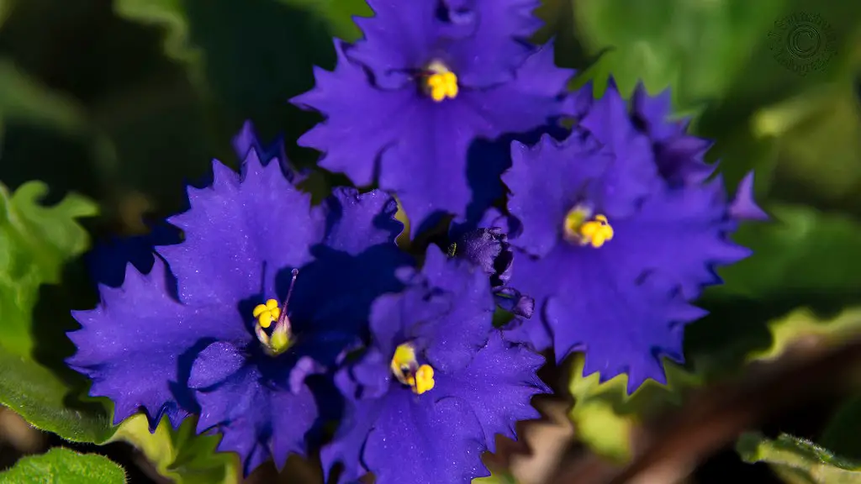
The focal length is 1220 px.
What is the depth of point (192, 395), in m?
0.16
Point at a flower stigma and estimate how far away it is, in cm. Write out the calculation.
Position in the image: (280, 320)
Edges: (269, 354), (293, 269)
Size in pixels = sqrt((293 - 269)^2 + (354 - 269)^2) = 88 px
Actual size ≈ 1.2 cm
Distance from the camera = focal length * actual size / size in pixels = 1220 * 1.2 / 88 = 16.6 cm
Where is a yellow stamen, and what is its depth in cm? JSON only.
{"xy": [411, 370], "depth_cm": 16.0}
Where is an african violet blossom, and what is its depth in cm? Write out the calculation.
Position in the image: (242, 310)
Edges: (115, 413), (387, 197)
Size in pixels = sqrt((387 - 115)^2 + (413 - 197)^2) = 347 px
Actual size ≈ 4.7 cm
Distance from the camera = focal length * actual size / size in pixels = 1220 * 4.7 / 347 = 16.5 cm
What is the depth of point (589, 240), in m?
0.18
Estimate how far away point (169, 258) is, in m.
0.16
